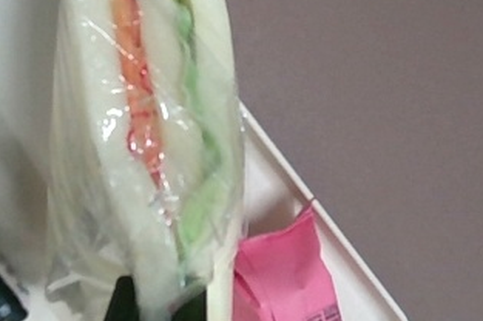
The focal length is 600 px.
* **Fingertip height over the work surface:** 11 cm.
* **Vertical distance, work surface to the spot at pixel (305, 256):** 3 cm.
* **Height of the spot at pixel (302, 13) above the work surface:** 0 cm.
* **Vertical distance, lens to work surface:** 26 cm.
